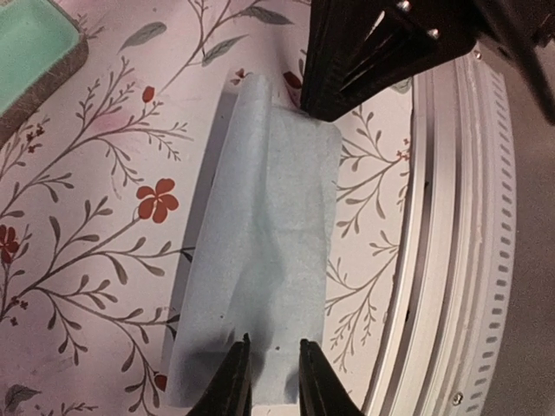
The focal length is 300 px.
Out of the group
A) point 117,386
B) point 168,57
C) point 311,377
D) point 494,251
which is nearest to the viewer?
point 311,377

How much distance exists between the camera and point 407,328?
142mm

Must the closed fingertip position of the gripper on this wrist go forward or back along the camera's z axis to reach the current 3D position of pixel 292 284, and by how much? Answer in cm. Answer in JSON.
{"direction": "forward", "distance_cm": 3.1}

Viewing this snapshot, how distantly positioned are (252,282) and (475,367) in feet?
0.588

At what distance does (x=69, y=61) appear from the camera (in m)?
0.096

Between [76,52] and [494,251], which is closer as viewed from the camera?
[76,52]

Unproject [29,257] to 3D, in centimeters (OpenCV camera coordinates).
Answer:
(-10.2, 2.2, 9.2)

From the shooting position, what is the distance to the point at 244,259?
106 millimetres

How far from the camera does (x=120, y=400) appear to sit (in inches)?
3.75

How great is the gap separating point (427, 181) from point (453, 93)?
0.084 meters

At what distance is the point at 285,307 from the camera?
12.1 centimetres

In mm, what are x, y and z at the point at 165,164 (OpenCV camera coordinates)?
(-45, -16, 116)

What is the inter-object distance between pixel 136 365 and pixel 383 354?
121 millimetres

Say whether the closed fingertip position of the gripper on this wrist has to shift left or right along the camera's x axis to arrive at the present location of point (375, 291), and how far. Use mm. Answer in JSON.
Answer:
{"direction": "right", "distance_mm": 50}

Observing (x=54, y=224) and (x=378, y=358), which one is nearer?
(x=54, y=224)

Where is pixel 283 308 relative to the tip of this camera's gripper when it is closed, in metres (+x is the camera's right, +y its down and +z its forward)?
(0.003, -0.007, 0.027)

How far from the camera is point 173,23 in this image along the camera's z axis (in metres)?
0.125

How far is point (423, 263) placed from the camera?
0.494 feet

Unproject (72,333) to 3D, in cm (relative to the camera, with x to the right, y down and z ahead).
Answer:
(-8.3, 5.3, 9.4)

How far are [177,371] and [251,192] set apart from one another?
75mm

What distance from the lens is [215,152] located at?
0.123 meters

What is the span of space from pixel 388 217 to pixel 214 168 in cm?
9.1

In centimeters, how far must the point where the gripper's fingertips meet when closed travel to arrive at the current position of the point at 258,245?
4.2

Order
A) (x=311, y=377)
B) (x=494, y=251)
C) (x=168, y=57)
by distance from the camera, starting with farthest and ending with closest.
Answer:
(x=494, y=251) → (x=168, y=57) → (x=311, y=377)

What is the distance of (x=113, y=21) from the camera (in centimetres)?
11.5

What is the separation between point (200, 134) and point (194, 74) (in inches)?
1.22

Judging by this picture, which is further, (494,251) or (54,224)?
(494,251)
